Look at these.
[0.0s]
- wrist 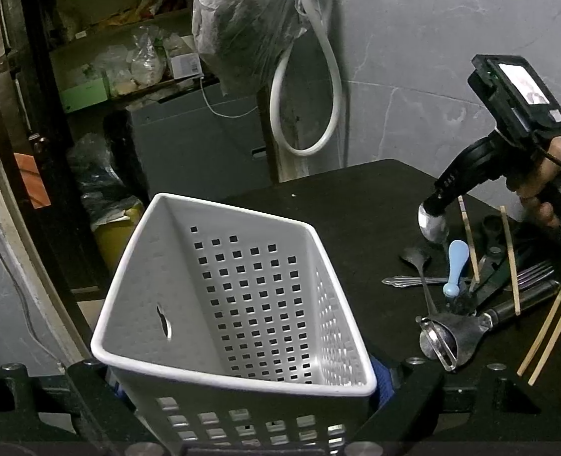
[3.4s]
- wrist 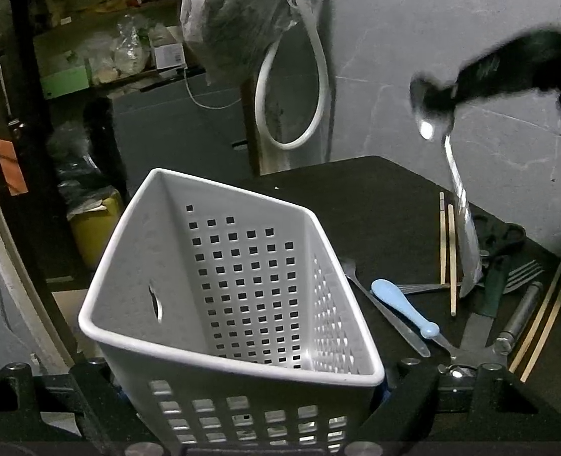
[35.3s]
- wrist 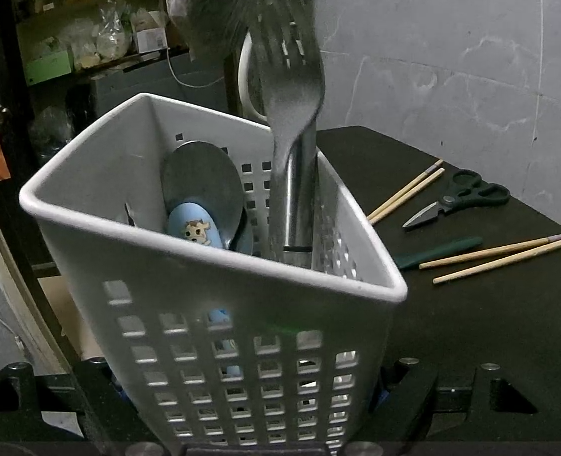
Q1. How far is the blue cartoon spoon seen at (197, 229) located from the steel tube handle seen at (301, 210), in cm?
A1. 4.9 cm

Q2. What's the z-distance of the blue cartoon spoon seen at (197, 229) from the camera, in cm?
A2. 16.4 cm

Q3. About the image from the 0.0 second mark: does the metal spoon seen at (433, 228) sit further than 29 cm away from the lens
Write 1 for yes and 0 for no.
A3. 1

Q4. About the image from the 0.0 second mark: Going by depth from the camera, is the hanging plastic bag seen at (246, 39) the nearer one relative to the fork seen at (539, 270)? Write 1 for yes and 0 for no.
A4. 0

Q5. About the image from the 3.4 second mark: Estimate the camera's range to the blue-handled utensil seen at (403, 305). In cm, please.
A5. 31.0 cm

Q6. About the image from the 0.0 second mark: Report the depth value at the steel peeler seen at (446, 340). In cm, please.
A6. 27.5 cm

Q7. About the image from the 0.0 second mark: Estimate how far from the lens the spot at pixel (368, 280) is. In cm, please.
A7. 38.4 cm

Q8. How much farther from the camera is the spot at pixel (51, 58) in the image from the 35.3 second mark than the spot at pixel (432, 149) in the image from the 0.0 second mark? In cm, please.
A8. 88.8 cm

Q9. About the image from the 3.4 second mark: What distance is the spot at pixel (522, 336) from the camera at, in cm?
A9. 27.2 cm

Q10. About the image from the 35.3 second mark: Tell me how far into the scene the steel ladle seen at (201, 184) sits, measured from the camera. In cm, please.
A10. 16.7 cm

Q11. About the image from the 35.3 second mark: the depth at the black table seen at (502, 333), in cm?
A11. 23.9 cm

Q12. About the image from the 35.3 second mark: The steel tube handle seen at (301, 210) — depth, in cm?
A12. 14.7 cm

